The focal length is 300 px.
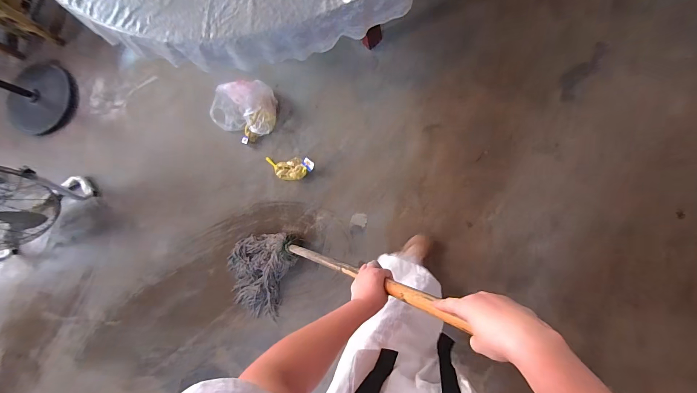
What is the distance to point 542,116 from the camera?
128.0cm

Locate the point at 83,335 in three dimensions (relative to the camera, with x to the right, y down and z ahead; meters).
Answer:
(-1.314, 0.687, 1.512)

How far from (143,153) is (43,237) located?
64.6cm

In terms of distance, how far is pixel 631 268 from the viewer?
1.227 metres

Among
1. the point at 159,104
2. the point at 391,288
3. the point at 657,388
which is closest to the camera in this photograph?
the point at 391,288

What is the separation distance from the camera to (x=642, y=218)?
1226mm

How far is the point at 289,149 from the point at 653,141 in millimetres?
1525

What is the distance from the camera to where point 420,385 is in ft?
1.567

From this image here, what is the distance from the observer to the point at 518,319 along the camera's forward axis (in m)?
0.316

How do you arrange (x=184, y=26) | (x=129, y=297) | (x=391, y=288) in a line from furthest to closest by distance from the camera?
1. (x=129, y=297)
2. (x=184, y=26)
3. (x=391, y=288)

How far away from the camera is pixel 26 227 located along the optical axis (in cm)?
153.1

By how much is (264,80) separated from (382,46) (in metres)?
0.581

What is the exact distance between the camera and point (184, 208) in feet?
4.846

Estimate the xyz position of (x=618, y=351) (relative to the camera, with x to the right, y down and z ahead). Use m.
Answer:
(1.039, 0.595, 1.173)

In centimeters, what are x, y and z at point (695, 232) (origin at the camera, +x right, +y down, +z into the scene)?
(136.1, 14.1, 119.4)

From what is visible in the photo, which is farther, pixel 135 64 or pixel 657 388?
pixel 135 64

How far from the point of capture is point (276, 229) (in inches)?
56.74

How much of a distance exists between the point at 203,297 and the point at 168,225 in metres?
0.389

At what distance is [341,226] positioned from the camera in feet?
4.464

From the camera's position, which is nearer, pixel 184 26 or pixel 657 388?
pixel 184 26

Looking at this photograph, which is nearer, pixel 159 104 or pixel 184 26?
pixel 184 26

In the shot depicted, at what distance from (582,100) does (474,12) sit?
60.8 centimetres

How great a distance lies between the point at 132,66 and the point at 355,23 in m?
1.484
